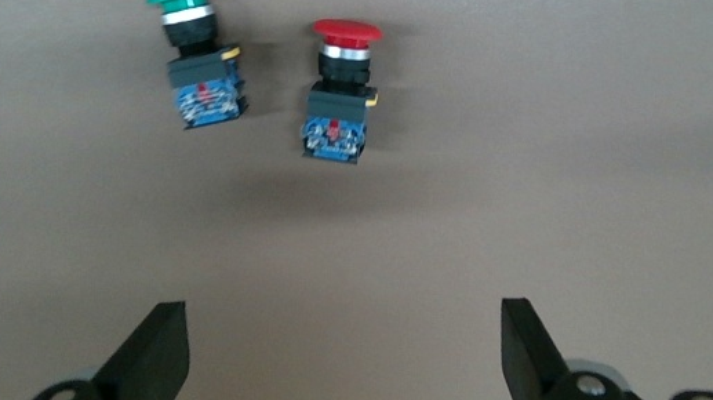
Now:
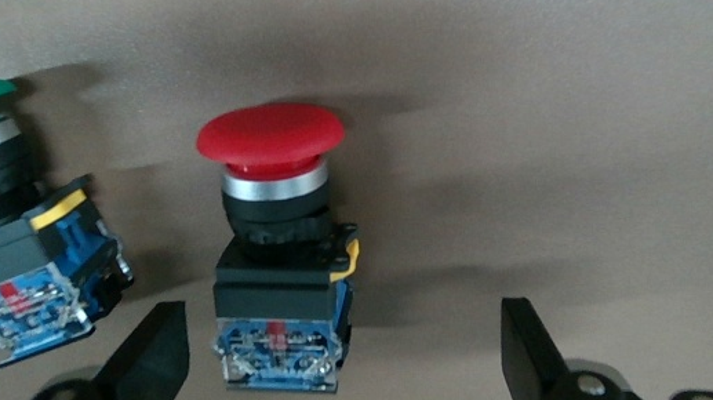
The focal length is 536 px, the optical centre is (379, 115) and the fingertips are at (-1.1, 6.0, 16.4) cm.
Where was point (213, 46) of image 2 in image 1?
out of view
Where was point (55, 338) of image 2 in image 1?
[218, 117]
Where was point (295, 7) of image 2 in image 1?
out of view
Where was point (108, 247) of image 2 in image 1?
[242, 82]
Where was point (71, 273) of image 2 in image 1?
[233, 85]
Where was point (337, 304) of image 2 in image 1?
[366, 118]
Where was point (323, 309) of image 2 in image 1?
[360, 117]
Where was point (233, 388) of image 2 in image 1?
[305, 155]
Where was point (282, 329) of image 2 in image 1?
[337, 125]
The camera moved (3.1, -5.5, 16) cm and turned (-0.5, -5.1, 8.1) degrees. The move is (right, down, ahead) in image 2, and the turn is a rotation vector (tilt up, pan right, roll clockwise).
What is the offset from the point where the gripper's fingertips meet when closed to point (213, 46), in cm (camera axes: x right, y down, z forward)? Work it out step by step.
In image 1: out of view, so can't triangulate
Estimated depth ≈ 15.8 cm
Right of the camera = (x - centre x) · depth / focal length = (213 - 379) · 15.8 / 536 = -4.9 cm
Down from the camera = (y - centre y) · depth / focal length = (46 - 115) · 15.8 / 536 = -2.0 cm
Offset = (right, down, depth) - fingertips = (-4.9, -2.0, 15.8) - (-1.1, 6.0, 16.4) = (-3.8, -8.0, -0.6) cm
Between the fingers? no
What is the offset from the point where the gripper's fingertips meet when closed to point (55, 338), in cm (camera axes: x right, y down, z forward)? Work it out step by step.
In image 1: (218, 117)
Lens distortion: small
Corrected for the turn = (218, 117) rotated by (0.5, 5.1, -8.1) degrees = (270, 131)
Parallax in x = 270 - 55 = 215 px
Pixels from centre = 270 - 379 = -109 px
Depth = (focal length · move right - pixels from centre · move ahead) / parallax = (536 · 3.1 - (-109) · 16) / 215 = (1661.6 - (-1744)) / 215 = 3405.6 / 215 = 15.8 cm
Right of the camera ≈ -9.7 cm
Down from the camera ≈ 6.7 cm
Offset = (right, down, depth) - fingertips = (-9.7, 6.7, 15.8) - (-1.1, 6.0, 16.4) = (-8.6, 0.7, -0.6) cm
Between the fingers? no
